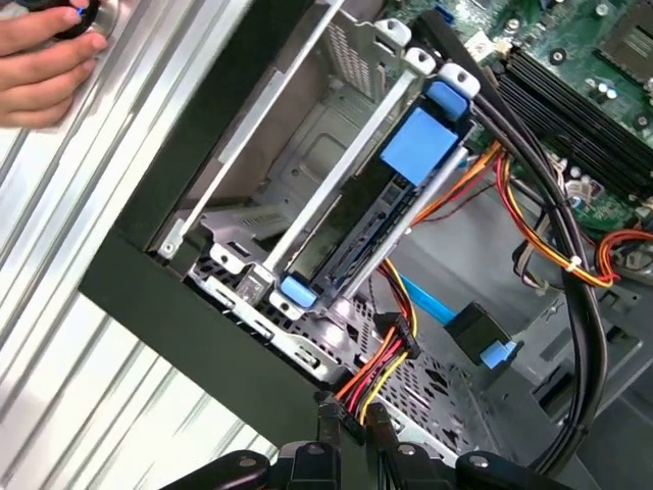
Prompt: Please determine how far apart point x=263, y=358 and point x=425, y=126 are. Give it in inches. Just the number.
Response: 4.8

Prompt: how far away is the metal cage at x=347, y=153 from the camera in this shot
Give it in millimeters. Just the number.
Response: 177

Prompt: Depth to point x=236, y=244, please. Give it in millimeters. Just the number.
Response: 203

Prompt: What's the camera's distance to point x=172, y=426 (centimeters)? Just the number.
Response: 38.5

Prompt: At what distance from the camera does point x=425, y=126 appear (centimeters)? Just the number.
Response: 16.7

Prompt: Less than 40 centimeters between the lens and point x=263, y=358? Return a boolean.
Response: true

